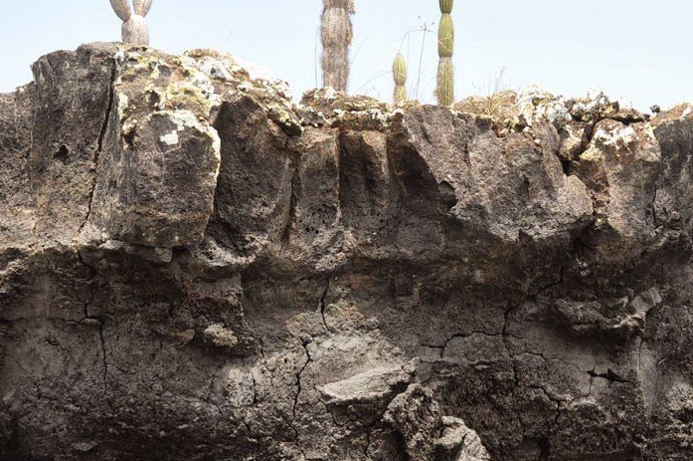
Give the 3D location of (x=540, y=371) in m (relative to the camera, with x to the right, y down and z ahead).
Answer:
(1.77, 1.29, 9.11)

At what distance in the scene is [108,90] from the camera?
815 cm

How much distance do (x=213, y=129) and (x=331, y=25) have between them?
11.1 m

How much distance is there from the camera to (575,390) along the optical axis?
9197 millimetres

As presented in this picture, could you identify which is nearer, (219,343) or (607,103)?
(219,343)

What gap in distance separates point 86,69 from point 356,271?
2.63 m

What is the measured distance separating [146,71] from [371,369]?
292 cm

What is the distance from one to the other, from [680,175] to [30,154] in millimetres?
5742

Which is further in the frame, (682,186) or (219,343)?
(682,186)

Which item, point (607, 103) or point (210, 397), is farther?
point (607, 103)

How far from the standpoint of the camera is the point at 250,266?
8033 millimetres

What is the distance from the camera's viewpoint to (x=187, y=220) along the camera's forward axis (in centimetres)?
740

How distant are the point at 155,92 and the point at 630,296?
469cm

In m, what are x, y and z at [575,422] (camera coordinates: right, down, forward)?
(2.12, 1.78, 9.18)

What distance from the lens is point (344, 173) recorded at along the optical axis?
27.7 ft

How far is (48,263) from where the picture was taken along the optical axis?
8.11 m

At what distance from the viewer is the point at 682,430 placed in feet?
32.2

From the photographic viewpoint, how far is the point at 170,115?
7273 millimetres

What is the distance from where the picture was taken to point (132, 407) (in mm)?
8089

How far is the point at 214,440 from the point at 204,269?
1.35 meters

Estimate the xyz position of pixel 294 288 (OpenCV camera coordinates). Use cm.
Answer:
(-41, 47, 828)
